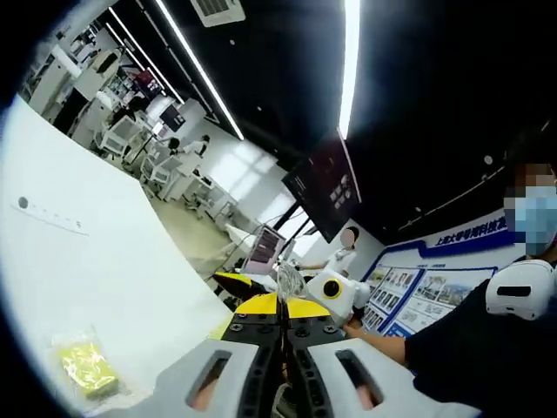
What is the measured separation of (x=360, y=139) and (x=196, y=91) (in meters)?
5.17

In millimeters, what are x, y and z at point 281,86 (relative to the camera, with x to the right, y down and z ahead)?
(-8, -2109, 2675)

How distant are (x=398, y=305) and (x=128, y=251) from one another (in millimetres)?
2625

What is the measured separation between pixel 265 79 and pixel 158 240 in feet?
10.64

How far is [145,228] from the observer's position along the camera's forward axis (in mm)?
599

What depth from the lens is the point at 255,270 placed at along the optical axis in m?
0.85

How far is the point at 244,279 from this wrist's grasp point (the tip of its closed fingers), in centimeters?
9.5

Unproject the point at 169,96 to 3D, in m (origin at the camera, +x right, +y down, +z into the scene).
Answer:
(-4.494, -4.500, 5.299)

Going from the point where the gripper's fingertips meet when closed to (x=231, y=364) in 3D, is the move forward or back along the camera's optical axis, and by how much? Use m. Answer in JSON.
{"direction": "back", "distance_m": 0.080}

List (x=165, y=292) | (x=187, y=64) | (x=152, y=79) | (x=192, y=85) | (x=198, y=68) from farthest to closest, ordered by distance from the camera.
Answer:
(x=192, y=85) > (x=187, y=64) > (x=198, y=68) > (x=152, y=79) > (x=165, y=292)

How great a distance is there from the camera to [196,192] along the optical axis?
14.447 feet

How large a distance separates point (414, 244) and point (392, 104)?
2338mm

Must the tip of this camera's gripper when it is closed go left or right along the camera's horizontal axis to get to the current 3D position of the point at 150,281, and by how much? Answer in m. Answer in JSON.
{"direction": "left", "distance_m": 0.375}

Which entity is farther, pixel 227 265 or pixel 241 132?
pixel 241 132

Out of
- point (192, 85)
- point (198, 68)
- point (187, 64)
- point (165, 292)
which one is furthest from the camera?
point (192, 85)

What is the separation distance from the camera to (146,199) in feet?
2.65

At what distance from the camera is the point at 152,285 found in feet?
1.30

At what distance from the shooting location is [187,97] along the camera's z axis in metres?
5.39

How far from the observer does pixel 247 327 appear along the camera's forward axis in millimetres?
66

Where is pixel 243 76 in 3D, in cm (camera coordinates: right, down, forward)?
(-77.9, -267.2, 294.7)

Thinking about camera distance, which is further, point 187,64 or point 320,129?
point 187,64

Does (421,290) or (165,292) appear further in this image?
(421,290)

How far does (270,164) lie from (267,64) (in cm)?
323.5

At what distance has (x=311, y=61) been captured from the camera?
6.070 ft

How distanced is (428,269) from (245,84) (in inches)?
176.58

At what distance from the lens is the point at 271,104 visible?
3.31 m

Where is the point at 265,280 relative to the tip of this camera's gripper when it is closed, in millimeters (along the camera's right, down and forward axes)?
(-84, 316, 769)
